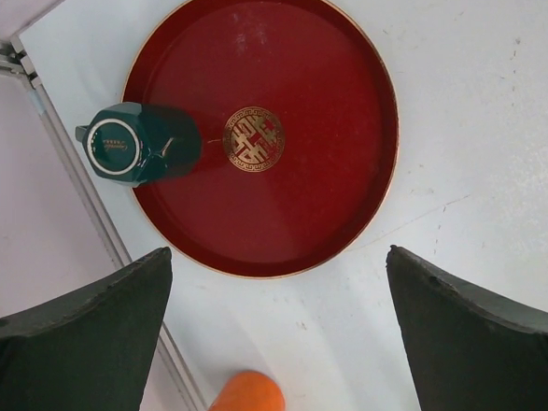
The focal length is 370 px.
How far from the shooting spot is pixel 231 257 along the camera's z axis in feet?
1.423

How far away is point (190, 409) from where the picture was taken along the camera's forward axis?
51.8cm

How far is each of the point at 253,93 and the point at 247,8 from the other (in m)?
0.085

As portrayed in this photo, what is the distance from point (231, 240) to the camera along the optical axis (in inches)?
16.96

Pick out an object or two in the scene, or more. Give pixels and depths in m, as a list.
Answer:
- green mug [136, 146]: 0.310 m
- red tray [309, 77]: 0.377 m

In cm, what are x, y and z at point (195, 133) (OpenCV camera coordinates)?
(-8.6, -7.9, 40.3)

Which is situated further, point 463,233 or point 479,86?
point 463,233

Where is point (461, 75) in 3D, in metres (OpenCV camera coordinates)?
(0.181, -0.126, 0.347)

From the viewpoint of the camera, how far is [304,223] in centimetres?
40.5

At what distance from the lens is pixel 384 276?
398 mm

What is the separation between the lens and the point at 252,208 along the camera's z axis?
41.7 centimetres

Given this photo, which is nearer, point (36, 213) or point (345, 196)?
point (345, 196)

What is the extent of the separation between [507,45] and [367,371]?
0.373 m

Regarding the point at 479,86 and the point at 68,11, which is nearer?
the point at 479,86

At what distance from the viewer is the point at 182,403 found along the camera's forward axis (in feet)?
1.722

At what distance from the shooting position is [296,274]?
0.396m

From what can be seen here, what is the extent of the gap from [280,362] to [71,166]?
0.386 meters

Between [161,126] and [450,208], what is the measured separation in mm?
296
